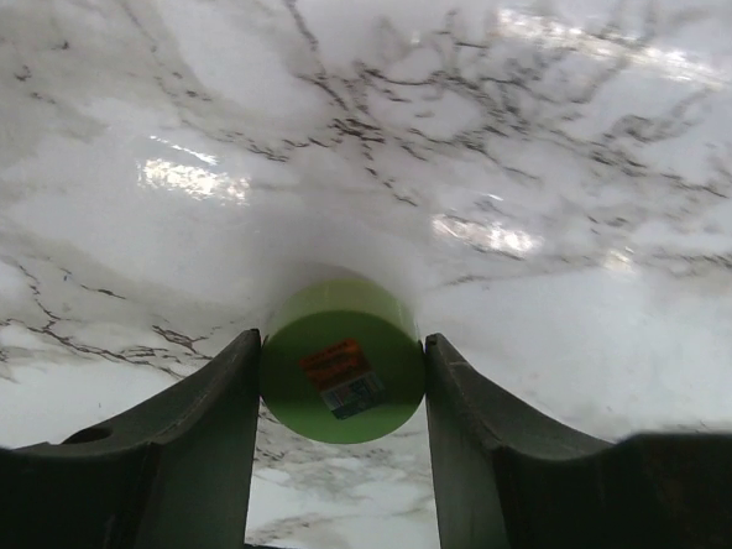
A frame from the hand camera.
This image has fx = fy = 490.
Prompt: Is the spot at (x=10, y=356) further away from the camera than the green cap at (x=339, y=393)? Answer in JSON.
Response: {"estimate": true}

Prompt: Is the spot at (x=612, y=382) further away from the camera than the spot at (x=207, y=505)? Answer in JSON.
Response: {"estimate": true}

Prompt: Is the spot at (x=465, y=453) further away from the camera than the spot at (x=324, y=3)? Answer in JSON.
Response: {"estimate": false}

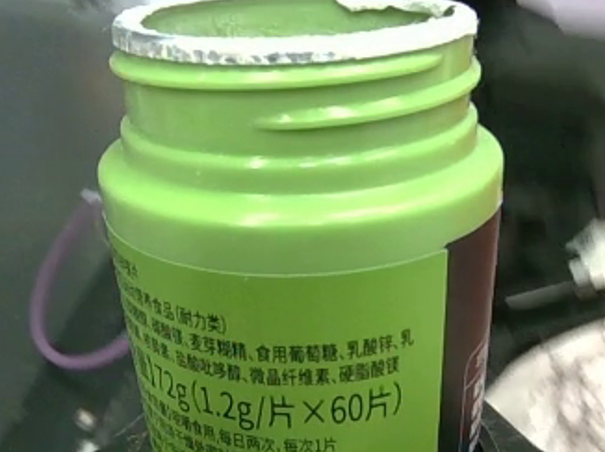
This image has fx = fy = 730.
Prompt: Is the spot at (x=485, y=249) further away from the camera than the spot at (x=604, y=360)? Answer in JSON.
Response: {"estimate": false}

